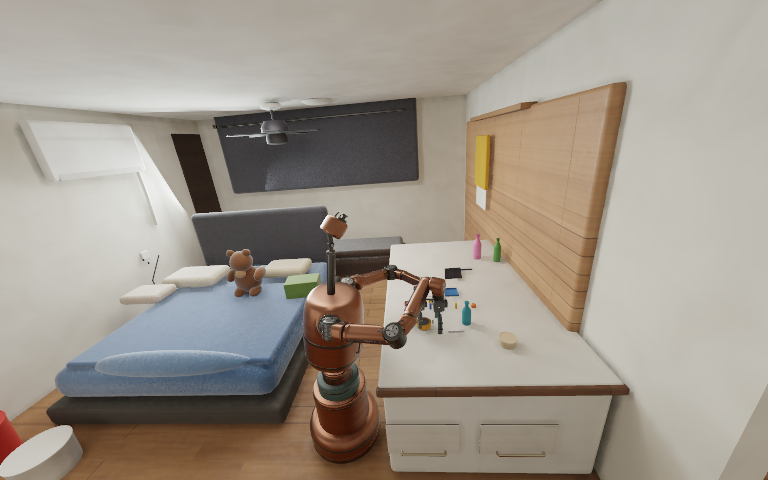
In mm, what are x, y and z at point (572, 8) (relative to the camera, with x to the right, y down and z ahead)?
(1053, -1294, 1535)

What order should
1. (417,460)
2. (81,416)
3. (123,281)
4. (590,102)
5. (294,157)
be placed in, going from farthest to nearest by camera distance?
(294,157)
(123,281)
(81,416)
(417,460)
(590,102)

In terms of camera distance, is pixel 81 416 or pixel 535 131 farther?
pixel 81 416

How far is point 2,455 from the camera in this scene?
204.3cm

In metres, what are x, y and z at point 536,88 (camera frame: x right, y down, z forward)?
(1.229, -1.221, 2.213)

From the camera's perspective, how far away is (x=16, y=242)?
8.351ft

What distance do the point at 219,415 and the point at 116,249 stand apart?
8.805ft

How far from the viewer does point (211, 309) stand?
295.4 centimetres

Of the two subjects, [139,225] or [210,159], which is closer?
[139,225]

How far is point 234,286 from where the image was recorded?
3.422 m

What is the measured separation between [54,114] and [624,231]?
5.074 meters

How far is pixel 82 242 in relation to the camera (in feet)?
10.052

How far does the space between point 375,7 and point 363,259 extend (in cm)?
343.2

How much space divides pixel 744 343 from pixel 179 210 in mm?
5747

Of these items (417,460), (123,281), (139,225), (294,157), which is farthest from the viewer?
(294,157)

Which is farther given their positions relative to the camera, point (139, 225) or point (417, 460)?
point (139, 225)

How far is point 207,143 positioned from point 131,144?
153.1 centimetres

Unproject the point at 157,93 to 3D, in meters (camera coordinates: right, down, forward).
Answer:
(-2.200, -1.423, 2.667)

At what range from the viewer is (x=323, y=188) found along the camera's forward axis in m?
5.163

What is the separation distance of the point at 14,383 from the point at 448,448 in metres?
3.820

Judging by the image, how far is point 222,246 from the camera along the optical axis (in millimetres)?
4049

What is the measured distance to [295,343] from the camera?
2631 millimetres

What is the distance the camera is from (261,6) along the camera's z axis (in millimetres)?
1231
